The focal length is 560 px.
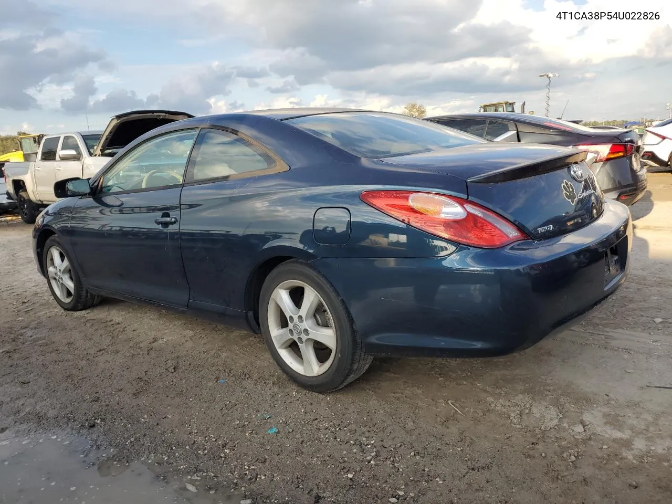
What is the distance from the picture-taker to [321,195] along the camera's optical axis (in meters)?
2.71

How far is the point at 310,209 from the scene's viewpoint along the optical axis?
2723 millimetres

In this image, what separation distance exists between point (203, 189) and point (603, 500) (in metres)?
2.52

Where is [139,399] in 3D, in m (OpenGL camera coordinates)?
(-1.08, -0.81, -3.08)

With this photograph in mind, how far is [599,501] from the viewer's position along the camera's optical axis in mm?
1987

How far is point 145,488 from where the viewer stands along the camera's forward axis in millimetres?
2271

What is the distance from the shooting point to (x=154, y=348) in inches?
151

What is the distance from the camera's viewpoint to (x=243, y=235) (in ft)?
9.89

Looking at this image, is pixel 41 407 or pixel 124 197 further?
pixel 124 197

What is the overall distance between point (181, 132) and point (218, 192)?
740mm

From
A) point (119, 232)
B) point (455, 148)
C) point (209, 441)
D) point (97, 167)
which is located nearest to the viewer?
point (209, 441)

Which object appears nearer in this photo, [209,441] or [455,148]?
[209,441]

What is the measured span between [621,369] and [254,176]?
2243 millimetres

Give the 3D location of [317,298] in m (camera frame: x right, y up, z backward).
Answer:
(-0.09, -0.24, -2.82)

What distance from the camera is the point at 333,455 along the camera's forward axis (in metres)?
2.42

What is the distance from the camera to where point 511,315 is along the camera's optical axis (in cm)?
231

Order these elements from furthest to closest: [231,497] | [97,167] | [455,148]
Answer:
[97,167], [455,148], [231,497]

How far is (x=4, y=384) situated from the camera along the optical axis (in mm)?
3416

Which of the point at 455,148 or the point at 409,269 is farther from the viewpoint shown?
the point at 455,148

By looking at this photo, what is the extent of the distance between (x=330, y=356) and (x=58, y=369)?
1.91 meters

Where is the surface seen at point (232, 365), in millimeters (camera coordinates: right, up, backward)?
(-641, -699, -3449)

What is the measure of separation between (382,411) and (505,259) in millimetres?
998

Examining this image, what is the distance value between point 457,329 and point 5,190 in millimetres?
13065
